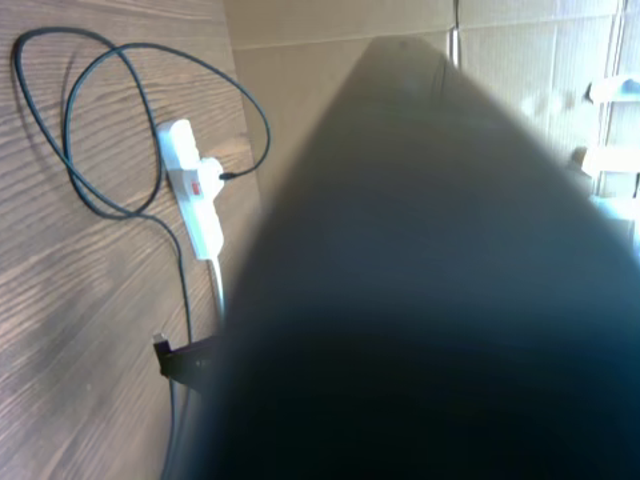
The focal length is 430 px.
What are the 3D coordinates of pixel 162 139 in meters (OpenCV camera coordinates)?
(-0.204, -0.131, 0.587)

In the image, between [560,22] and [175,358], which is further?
[560,22]

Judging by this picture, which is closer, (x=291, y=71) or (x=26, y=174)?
(x=26, y=174)

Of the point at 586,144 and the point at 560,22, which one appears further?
the point at 586,144

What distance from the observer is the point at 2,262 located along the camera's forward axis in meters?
0.36

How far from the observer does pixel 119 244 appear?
500 mm

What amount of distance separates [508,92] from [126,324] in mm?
788

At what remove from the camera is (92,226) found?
0.46 metres

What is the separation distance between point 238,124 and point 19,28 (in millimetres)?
501

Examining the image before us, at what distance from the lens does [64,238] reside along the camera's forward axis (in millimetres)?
424

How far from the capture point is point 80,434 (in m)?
0.43

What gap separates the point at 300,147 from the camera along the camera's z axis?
0.94 metres

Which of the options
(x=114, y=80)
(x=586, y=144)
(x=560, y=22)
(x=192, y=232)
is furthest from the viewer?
(x=586, y=144)

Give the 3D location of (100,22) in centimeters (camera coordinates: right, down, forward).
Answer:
(-23.6, -23.6, 49.1)

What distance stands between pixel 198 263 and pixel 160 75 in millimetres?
270

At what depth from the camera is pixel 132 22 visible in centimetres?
54.8

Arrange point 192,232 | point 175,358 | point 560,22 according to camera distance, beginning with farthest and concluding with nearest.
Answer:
point 560,22
point 192,232
point 175,358

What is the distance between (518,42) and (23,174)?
82.8 cm

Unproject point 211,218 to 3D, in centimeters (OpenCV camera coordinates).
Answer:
(-16.2, -3.3, 67.3)

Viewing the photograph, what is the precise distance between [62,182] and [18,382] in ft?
0.58

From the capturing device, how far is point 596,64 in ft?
2.61

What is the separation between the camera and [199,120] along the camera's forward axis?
0.71 m

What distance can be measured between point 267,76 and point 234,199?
27.0 centimetres
